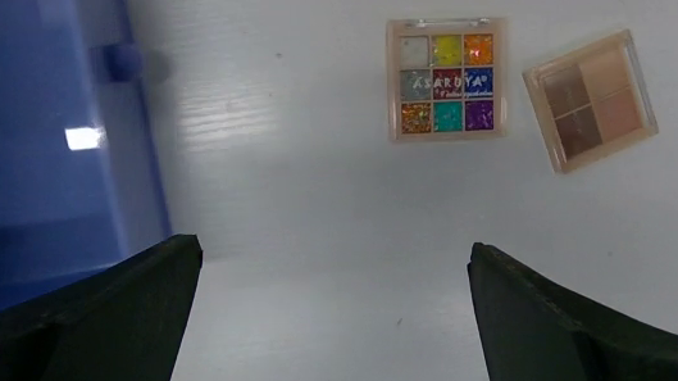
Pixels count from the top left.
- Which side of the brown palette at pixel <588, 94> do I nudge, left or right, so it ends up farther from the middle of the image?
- Left.
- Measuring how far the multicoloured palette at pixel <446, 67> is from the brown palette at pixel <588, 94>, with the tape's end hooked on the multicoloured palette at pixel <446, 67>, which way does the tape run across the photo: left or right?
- Right.
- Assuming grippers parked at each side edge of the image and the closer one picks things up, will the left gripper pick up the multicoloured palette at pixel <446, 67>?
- No.
